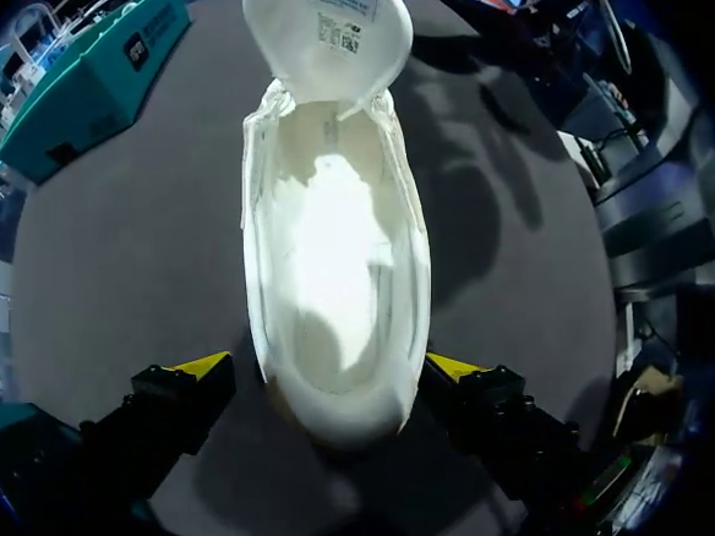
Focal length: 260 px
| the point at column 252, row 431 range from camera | 15.9 centimeters |
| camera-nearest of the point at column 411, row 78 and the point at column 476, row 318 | the point at column 476, row 318 |
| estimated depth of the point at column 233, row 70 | 23.3 centimeters |
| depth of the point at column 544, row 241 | 21.7 centimeters |
